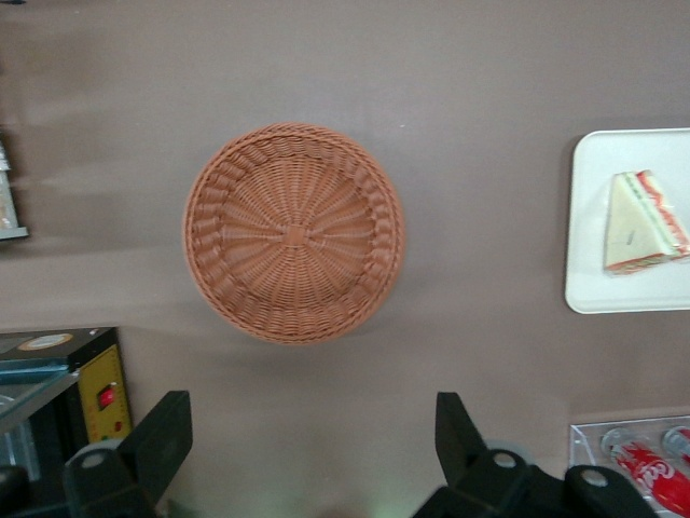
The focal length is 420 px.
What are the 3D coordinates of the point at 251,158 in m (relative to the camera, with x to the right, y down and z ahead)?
(-0.129, -0.142, 0.558)

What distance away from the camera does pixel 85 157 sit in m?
0.581

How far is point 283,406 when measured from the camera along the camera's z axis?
2.142 feet

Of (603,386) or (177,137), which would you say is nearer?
(177,137)

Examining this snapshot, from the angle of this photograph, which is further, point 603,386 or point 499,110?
point 603,386

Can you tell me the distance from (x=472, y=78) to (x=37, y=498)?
61.5 centimetres

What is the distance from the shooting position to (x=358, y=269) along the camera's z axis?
599 mm

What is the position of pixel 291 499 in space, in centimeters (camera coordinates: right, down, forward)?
(-9.2, 38.4, 68.2)

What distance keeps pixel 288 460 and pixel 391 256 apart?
37.7 centimetres

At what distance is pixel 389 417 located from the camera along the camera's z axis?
25.97 inches

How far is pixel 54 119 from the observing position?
571 mm

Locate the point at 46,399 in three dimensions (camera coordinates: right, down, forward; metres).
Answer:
(-0.339, 0.152, 0.467)

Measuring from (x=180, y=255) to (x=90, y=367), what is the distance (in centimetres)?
18.7

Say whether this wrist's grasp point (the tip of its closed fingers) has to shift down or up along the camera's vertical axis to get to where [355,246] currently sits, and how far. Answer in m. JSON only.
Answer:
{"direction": "up", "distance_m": 0.078}

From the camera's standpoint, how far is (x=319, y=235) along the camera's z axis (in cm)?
59.4

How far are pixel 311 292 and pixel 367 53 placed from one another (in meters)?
0.339

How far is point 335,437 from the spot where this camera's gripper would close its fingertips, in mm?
548

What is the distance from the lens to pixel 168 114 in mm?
572

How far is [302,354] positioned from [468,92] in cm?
44.7

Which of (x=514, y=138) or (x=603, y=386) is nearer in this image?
(x=514, y=138)

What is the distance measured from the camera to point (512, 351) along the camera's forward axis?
0.644 m

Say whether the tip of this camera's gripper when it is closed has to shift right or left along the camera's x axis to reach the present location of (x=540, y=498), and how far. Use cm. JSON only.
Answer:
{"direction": "right", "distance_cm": 5.7}

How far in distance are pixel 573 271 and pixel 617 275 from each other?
0.069 metres

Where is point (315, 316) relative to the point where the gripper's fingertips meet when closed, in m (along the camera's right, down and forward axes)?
(-0.034, 0.022, 0.435)

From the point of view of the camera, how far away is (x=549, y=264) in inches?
24.44
